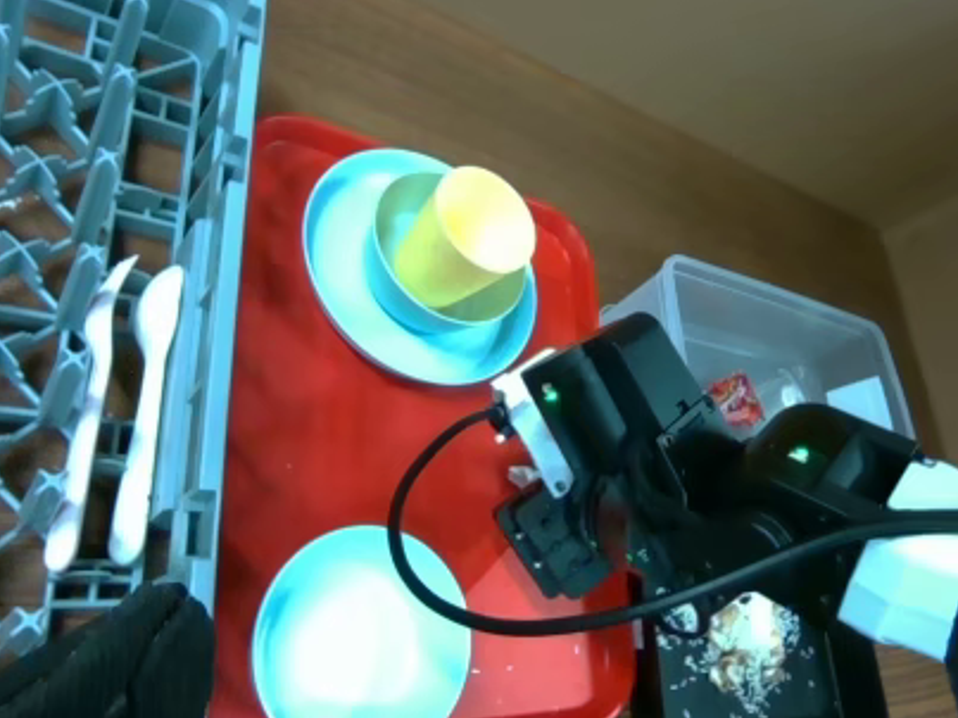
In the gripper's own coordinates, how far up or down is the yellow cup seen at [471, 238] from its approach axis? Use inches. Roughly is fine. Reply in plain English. The up/down offset of the yellow cup seen at [471, 238] from the tool axis, in the tool frame, is 3 in down.
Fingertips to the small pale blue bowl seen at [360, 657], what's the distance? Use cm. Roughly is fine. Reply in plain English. Measured at the fingertips, my distance to the small pale blue bowl seen at [360, 657] is 37 cm.
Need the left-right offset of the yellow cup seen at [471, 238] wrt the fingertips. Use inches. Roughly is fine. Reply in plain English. The horizontal offset in the image from the tool tip to the yellow cup seen at [471, 238] is 3 in to the left.
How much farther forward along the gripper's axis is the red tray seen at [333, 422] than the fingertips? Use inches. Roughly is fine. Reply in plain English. Projected onto the approach axis, the distance from the fingertips to the red tray seen at [333, 422] comes to 13 in.
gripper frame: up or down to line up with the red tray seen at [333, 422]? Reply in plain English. In the end effector's frame, pointing straight at the red tray seen at [333, 422] requires the gripper to move down.
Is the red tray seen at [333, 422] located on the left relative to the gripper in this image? yes
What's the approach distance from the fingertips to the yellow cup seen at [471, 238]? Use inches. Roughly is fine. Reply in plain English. The approach depth from the fingertips to the yellow cup seen at [471, 238] is about 15 in.
